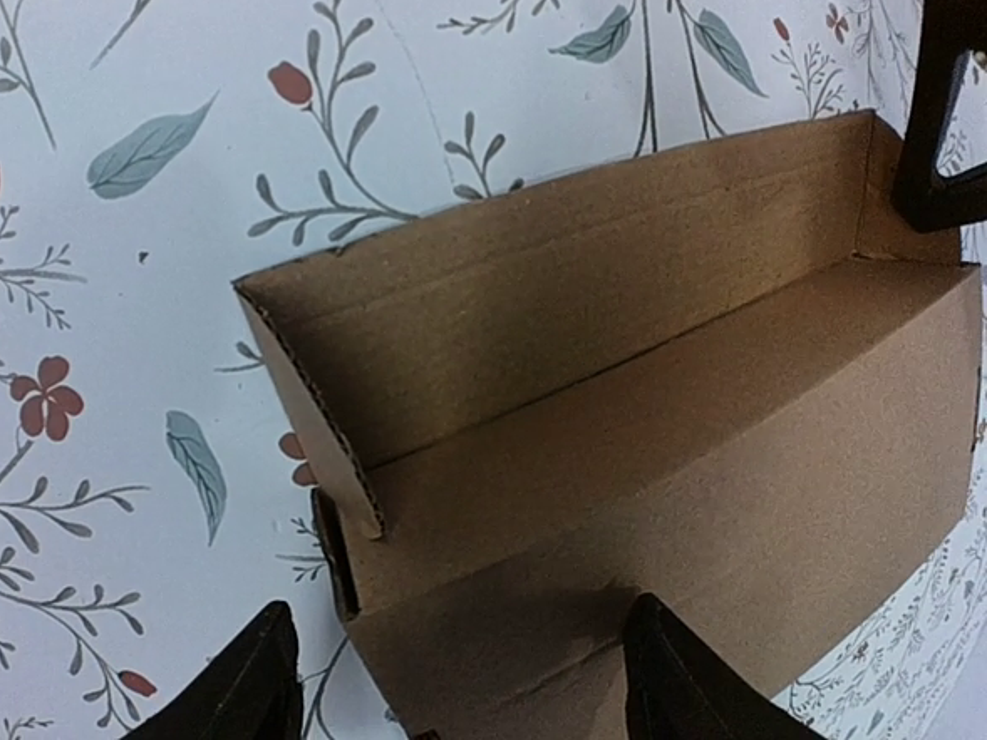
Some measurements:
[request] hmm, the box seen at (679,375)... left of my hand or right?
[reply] I'd say right.
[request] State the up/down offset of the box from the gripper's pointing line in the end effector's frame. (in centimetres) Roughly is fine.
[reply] Roughly 3 cm up.
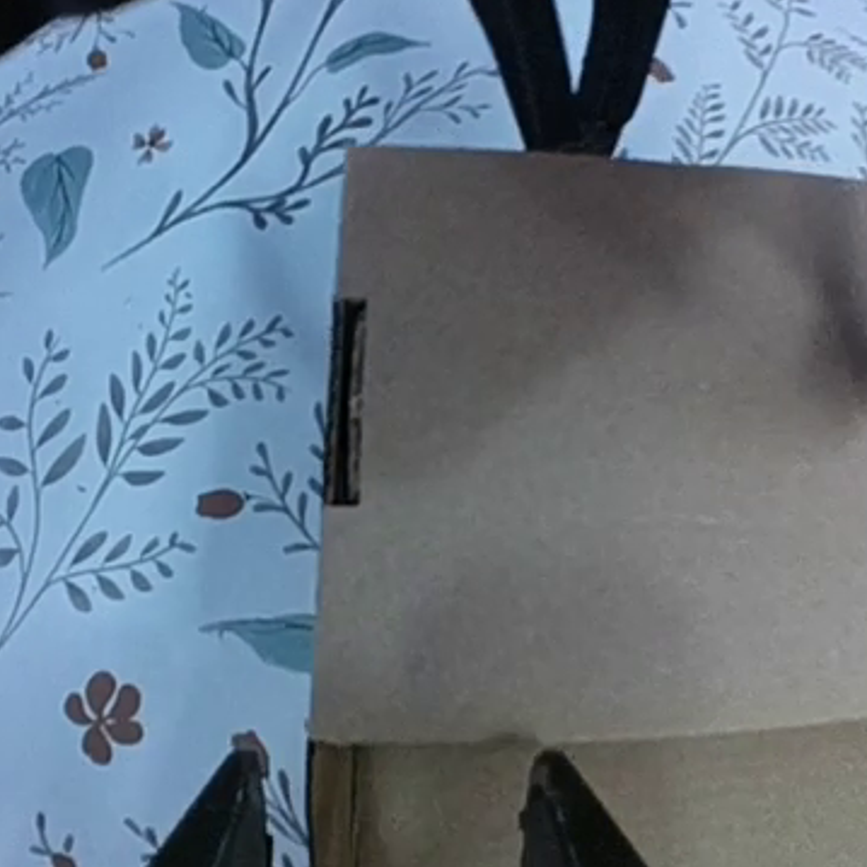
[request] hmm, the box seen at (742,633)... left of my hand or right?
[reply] I'd say right.
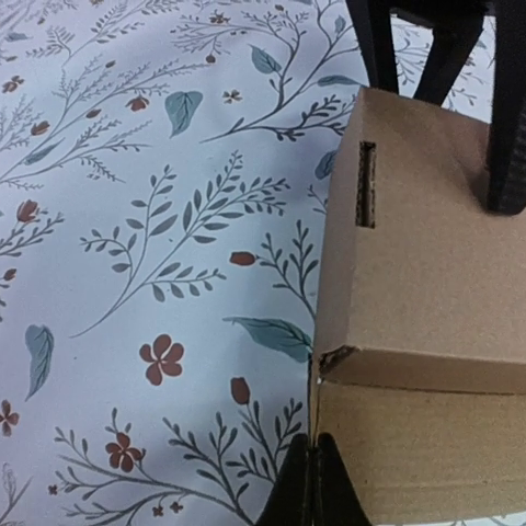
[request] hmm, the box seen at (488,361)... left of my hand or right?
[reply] I'd say right.
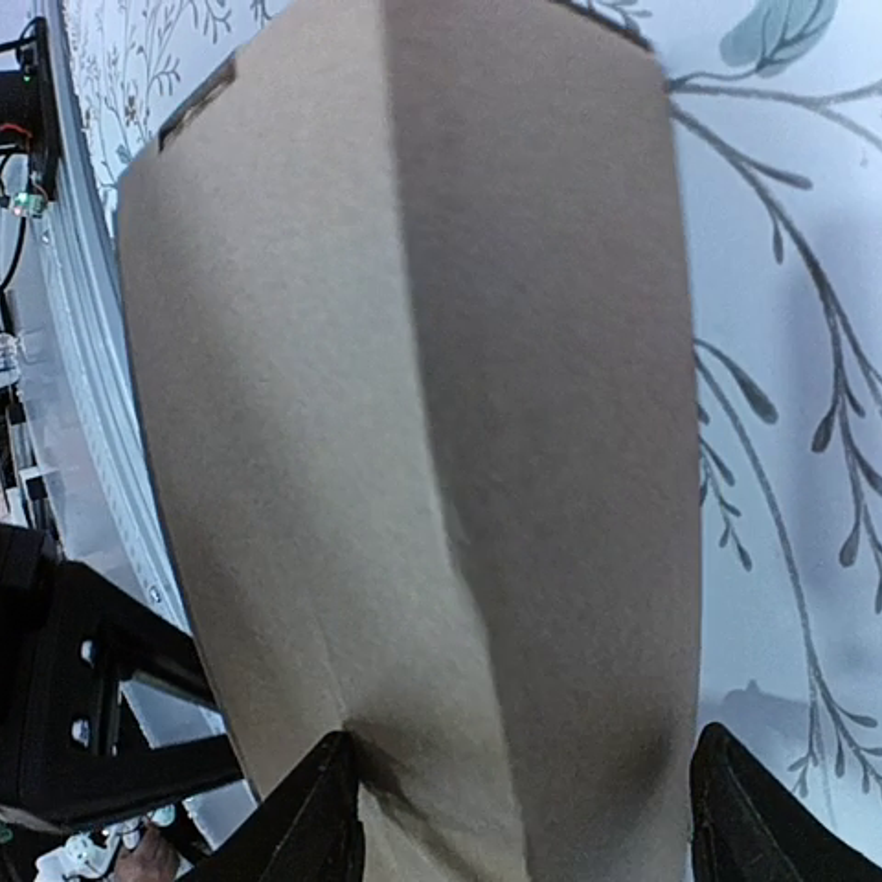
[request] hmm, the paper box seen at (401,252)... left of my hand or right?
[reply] I'd say left.
